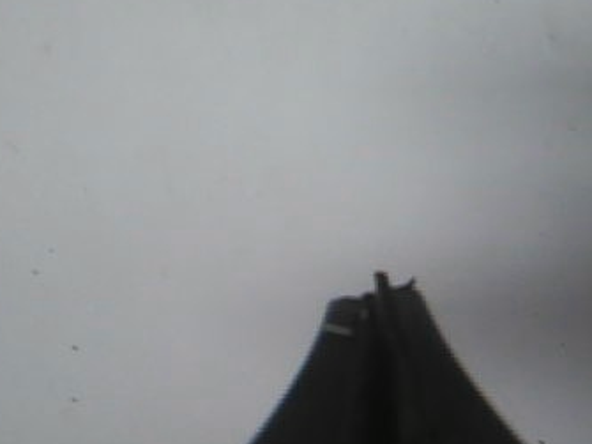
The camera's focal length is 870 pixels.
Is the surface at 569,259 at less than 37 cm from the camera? yes
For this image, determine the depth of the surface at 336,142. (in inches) approx. 10.9 in
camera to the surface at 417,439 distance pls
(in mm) approx. 81 mm
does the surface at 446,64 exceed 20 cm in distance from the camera yes
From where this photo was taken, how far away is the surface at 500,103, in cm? approx. 26.5 cm
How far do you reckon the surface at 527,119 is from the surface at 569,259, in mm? approx. 45 mm
